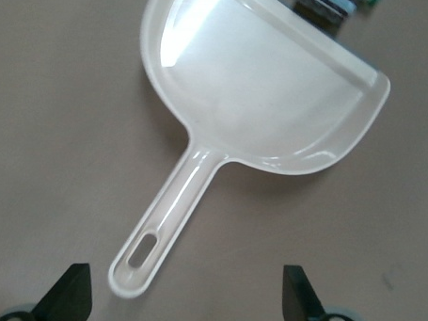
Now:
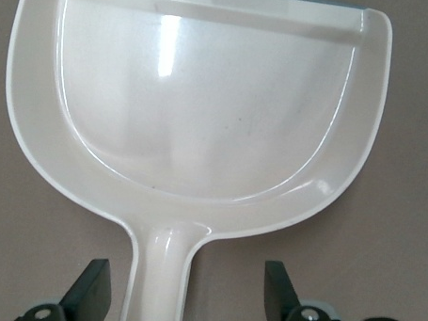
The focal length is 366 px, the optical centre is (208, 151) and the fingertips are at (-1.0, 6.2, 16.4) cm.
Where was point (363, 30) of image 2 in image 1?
[371, 84]
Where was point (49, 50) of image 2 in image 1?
out of view
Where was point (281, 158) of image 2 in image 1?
[286, 139]
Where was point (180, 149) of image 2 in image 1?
[224, 105]
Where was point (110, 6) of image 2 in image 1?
out of view
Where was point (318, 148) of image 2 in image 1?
[312, 144]
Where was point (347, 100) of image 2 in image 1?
[343, 124]
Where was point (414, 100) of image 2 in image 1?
[384, 143]
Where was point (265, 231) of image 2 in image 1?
[265, 170]
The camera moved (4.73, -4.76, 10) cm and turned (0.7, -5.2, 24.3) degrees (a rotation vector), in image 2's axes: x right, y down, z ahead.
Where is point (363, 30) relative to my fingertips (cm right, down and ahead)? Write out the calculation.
Same point in image 1: (371, 84)
Lens distortion: small
With the camera's turn undone = (371, 84) rotated by (-0.7, 5.2, -24.3) degrees = (367, 15)
Parallax in y = 15 − 30 = -15 px
Pixels from centre = 15 − 151 = -136 px
Depth = (focal length × move down − pixels from centre × move ahead) ÷ parallax = (366 × (-4.76) − (-136) × 10) ÷ (-15) = (-1742.16 − (-1360)) ÷ (-15) = -382.16 ÷ (-15) = 25.5 cm
Right of the camera ≈ 10.9 cm
Down from the camera ≈ -8.6 cm
From the fingertips = (right, down, depth) − fingertips = (10.9, -8.6, 25.5) − (-1.0, 6.2, 16.4) = (11.9, -14.8, 9.1) cm
Between the fingers? no
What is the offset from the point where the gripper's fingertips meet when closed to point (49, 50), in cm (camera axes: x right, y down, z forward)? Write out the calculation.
Same point in image 1: out of view, so can't triangulate
Depth by eye ≈ 24.3 cm
Right of the camera ≈ -10.7 cm
Down from the camera ≈ -6.8 cm
From the fingertips = (right, down, depth) − fingertips = (-10.7, -6.8, 24.3) − (-1.0, 6.2, 16.4) = (-9.7, -13.0, 7.9) cm
Between the fingers? no
